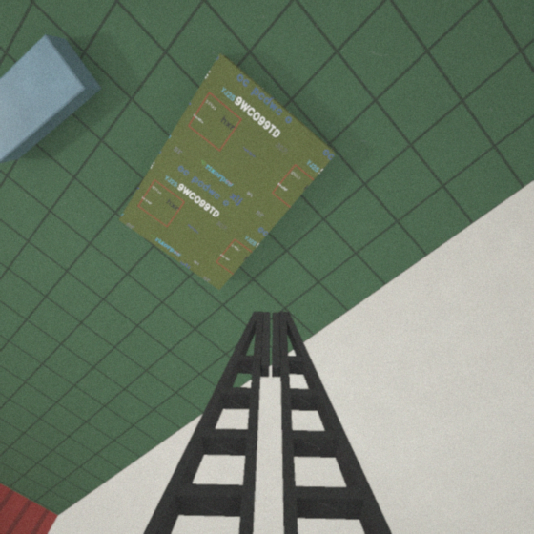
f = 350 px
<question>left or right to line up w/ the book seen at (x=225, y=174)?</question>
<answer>From what I can see, left.</answer>
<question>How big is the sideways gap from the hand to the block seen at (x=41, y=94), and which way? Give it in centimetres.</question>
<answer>Around 19.4 cm to the left.</answer>
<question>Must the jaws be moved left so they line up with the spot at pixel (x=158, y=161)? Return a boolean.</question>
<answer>True</answer>
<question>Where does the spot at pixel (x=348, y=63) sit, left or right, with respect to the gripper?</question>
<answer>Should be right.</answer>
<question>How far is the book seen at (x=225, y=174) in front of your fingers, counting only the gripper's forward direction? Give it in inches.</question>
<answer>I'd say 8.7 in.</answer>
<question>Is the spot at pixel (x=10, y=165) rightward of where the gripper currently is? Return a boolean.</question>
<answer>False</answer>
